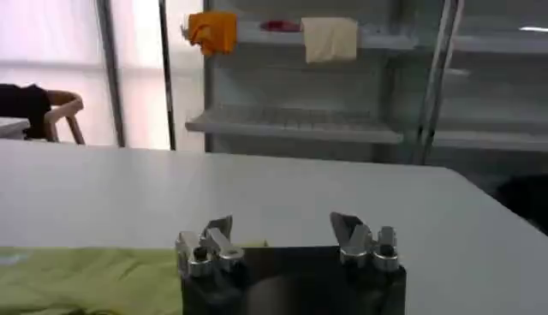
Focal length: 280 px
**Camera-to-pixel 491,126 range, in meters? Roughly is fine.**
1.4 meters

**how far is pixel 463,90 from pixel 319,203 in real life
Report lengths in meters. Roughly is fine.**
1.3 meters

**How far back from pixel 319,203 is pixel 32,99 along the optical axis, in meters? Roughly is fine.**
1.2 meters

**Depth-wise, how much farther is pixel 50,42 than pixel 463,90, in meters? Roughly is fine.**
0.4 meters

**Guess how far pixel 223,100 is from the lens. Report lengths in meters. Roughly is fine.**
1.5 meters

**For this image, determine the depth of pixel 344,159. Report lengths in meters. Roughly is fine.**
1.5 meters

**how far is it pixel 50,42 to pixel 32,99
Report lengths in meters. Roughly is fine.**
0.4 meters

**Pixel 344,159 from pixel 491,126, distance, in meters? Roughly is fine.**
0.7 meters

